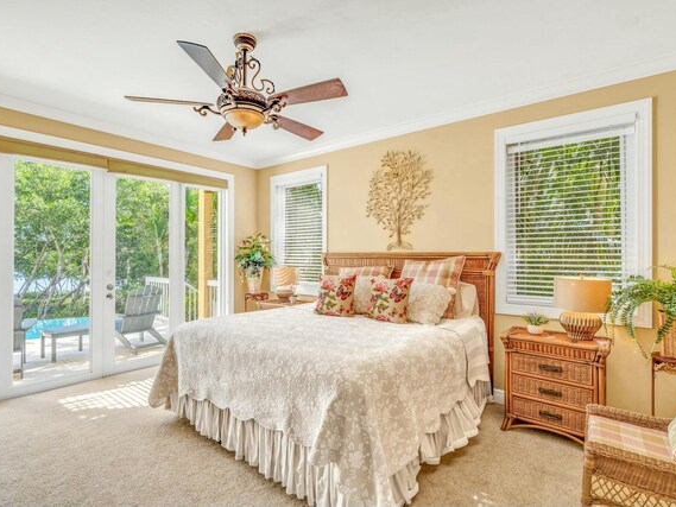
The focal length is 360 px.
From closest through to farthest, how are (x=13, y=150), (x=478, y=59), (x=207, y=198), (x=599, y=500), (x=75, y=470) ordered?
1. (x=599, y=500)
2. (x=75, y=470)
3. (x=478, y=59)
4. (x=13, y=150)
5. (x=207, y=198)

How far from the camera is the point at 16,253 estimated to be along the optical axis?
131 inches

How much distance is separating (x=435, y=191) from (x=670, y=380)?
2.38 meters

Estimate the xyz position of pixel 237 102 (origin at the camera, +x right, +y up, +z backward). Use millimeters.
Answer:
(-610, 909, -2137)

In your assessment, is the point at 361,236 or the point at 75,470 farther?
the point at 361,236

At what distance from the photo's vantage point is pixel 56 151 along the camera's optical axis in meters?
3.51

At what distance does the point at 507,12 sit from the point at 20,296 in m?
4.65

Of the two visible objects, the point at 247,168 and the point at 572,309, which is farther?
the point at 247,168

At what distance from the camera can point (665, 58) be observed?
2.65 m

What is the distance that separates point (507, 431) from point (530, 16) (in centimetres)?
286

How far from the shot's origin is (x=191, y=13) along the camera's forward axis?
2.11m

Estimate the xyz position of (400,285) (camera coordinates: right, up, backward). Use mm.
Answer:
(532, -272, -3042)

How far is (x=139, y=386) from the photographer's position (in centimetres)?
367

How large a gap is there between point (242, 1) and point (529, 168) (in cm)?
269

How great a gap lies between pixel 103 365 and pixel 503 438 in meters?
4.03

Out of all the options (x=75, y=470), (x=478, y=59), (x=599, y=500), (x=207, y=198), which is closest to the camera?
(x=599, y=500)

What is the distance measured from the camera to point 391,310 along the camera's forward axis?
2.97 metres

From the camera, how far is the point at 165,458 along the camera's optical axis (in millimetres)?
2350

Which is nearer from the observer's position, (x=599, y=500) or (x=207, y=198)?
(x=599, y=500)

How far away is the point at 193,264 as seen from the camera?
189 inches

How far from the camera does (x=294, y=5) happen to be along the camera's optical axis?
2051 mm

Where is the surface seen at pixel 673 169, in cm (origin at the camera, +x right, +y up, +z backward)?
(244, 62, -266)

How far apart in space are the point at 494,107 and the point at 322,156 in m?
2.19
